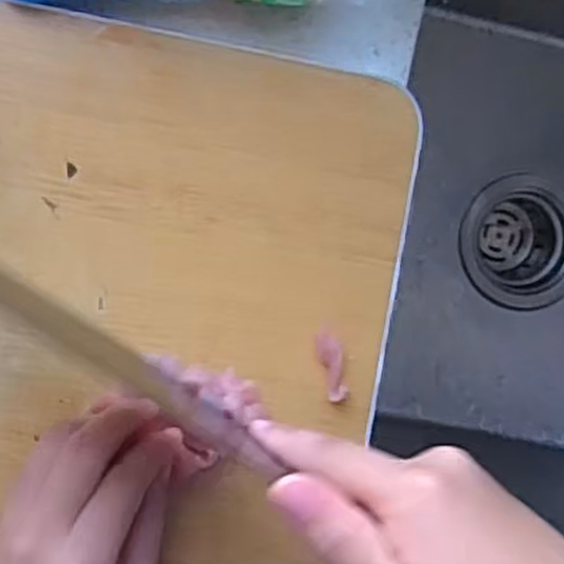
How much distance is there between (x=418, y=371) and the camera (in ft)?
2.18

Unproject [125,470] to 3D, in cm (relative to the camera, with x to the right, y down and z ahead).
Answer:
(-6.7, 7.9, 35.1)

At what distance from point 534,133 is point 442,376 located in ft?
0.81

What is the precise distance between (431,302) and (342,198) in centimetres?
27.7

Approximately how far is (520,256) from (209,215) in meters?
0.40

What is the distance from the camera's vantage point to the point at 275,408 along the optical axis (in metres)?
0.40

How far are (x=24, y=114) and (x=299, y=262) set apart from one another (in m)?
0.15

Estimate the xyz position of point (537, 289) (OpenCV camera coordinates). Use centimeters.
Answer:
(20.6, 0.5, 67.1)

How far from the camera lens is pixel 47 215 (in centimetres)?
38.1

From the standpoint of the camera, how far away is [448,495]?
28.3 centimetres

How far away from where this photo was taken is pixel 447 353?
667mm

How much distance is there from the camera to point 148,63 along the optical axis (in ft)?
1.25

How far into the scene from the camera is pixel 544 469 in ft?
2.39

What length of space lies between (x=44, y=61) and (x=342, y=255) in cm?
17.2

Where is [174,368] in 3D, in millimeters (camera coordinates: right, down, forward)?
(-47, 36, 351)

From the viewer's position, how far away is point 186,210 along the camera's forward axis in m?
0.40

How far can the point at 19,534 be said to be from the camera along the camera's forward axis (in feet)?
1.08

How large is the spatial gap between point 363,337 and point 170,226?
0.364ft
